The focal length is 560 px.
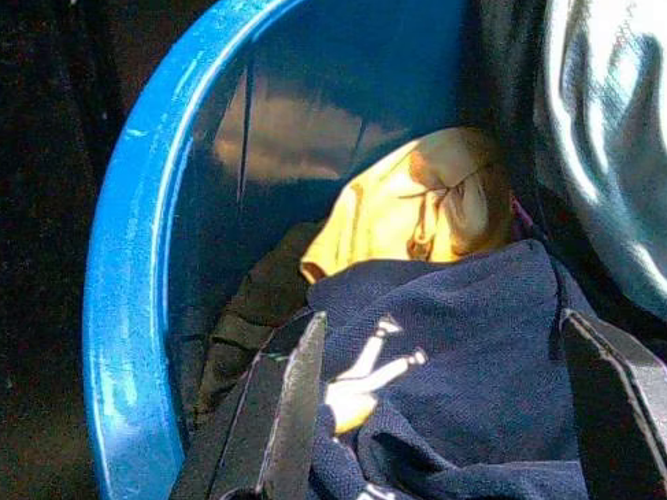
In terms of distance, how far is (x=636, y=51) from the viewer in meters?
0.193

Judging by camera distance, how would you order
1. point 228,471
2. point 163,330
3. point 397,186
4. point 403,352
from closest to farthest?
1. point 228,471
2. point 163,330
3. point 403,352
4. point 397,186

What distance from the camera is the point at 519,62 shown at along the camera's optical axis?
8.89 inches

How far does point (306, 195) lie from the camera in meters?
0.272

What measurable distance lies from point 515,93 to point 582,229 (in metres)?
0.064

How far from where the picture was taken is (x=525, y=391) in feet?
0.658

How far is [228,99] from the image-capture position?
0.175 metres

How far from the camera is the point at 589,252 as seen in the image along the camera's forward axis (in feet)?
0.770

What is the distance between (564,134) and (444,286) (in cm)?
7.4

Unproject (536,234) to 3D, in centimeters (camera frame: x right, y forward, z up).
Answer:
(9.1, 24.5, 0.7)

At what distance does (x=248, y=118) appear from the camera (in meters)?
0.198

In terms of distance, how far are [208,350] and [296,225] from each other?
0.252ft

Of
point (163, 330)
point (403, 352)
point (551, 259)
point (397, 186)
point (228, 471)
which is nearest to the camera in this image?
point (228, 471)

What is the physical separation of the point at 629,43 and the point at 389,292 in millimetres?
126

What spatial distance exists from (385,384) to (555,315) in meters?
0.082

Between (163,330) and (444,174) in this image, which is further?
(444,174)

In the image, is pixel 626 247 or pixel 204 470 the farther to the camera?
pixel 626 247

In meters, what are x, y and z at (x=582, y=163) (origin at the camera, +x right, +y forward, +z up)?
(0.096, 0.209, 0.033)

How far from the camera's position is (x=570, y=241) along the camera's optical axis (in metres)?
0.237

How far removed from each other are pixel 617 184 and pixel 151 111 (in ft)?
0.550

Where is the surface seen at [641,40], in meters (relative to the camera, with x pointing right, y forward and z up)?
(0.110, 0.192, 0.075)

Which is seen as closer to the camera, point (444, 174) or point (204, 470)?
point (204, 470)

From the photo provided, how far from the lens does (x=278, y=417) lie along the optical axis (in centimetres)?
7.9
